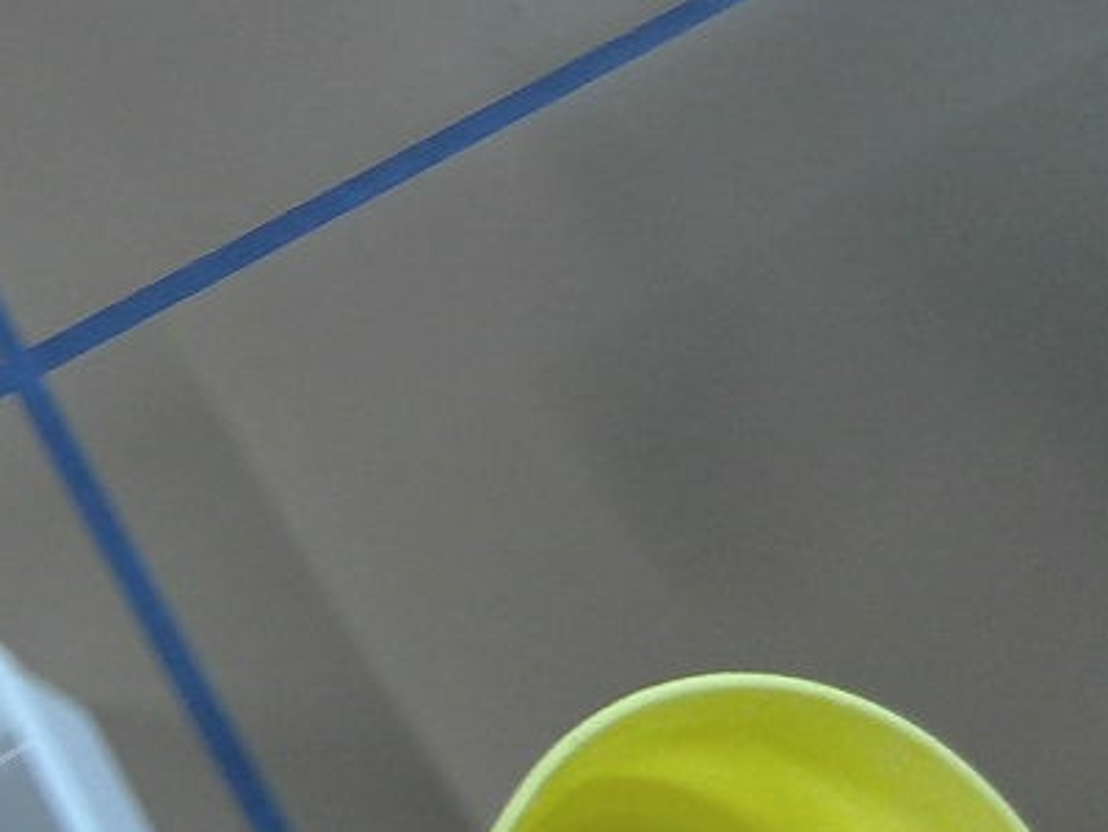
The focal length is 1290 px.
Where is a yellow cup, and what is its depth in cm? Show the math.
Pixel: (722, 811)
Opposite edges: (504, 811), (1012, 811)
Size in pixels = 1012 − 504 = 508 px
Real size ≈ 8.1 cm
Depth = focal length × real size ÷ size in pixels = 1290 × 8.1 ÷ 508 = 20.6 cm
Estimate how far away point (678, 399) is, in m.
0.397
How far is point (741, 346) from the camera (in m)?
0.402
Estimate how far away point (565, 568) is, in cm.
38.0
